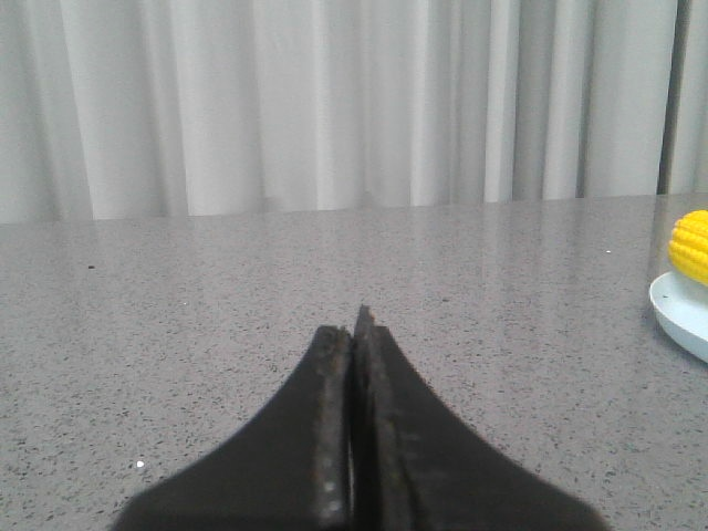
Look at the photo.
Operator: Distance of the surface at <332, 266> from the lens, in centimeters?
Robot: Roughly 52.6 centimeters.
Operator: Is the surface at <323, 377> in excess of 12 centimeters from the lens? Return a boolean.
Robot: False
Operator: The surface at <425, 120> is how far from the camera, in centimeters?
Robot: Estimated at 72.6 centimeters.
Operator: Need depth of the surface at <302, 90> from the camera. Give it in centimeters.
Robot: Roughly 72.3 centimeters.
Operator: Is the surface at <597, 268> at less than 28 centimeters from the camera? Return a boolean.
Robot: False
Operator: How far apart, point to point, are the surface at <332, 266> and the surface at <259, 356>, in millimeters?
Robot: It's about 182 millimeters.
